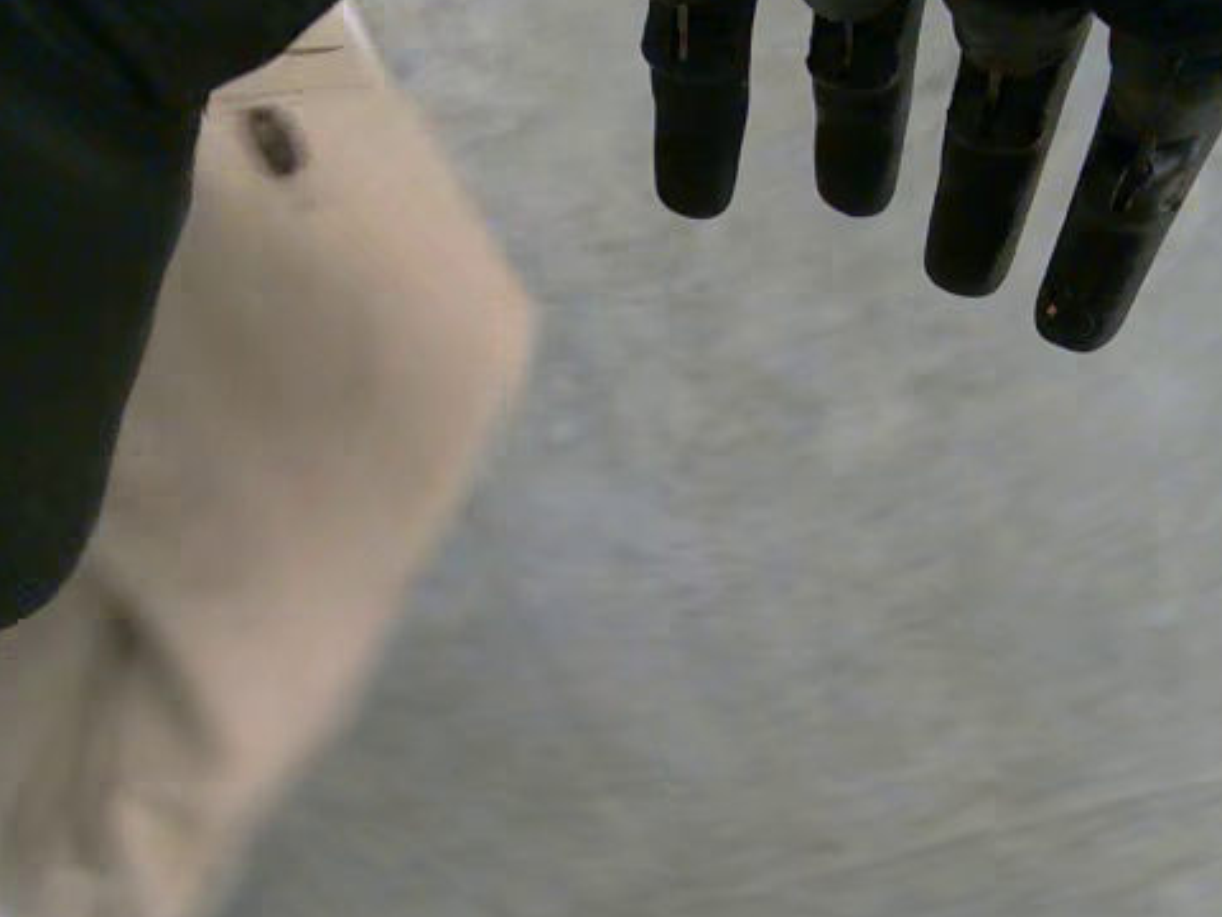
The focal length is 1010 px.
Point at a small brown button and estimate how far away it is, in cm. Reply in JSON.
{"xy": [276, 138], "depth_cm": 22.4}
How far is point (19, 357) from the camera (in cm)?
8.9
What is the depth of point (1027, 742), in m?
0.719
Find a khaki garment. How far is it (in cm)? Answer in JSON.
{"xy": [344, 324], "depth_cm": 22.2}
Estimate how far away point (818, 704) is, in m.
0.711
